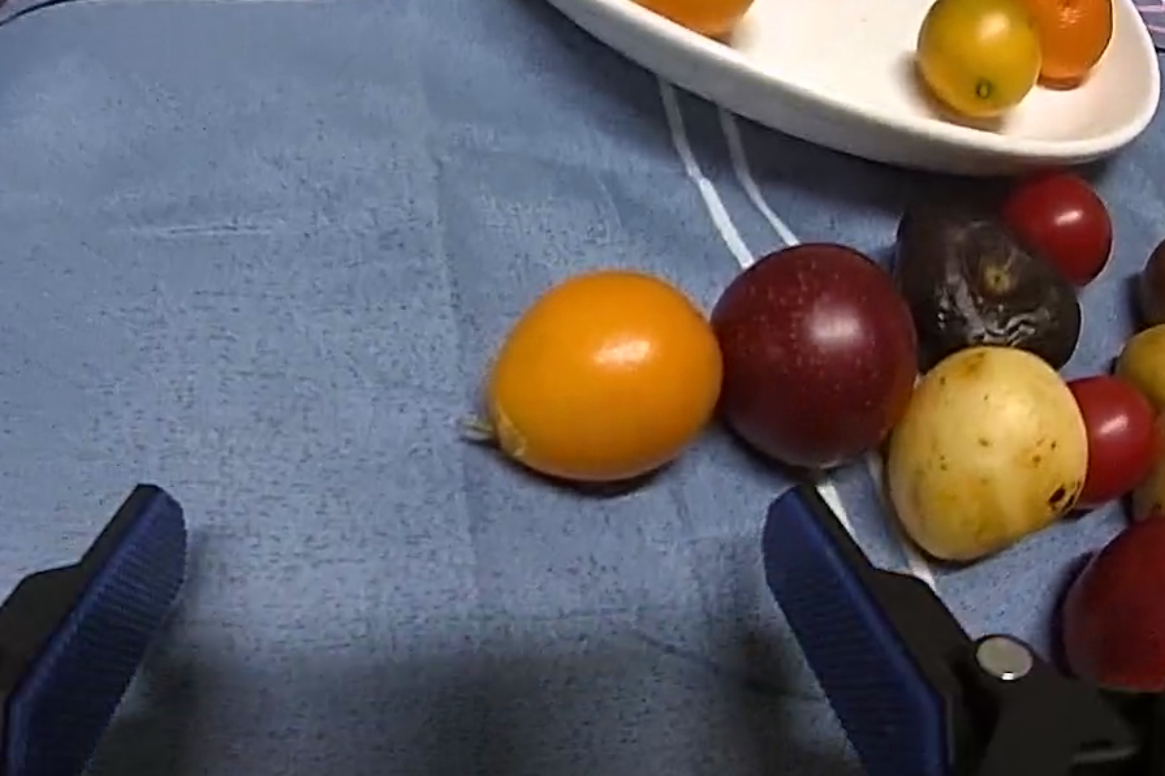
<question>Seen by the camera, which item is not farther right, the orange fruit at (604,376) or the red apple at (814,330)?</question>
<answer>the orange fruit</answer>
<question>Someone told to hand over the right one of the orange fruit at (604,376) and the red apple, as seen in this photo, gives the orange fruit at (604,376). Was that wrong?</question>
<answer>yes</answer>
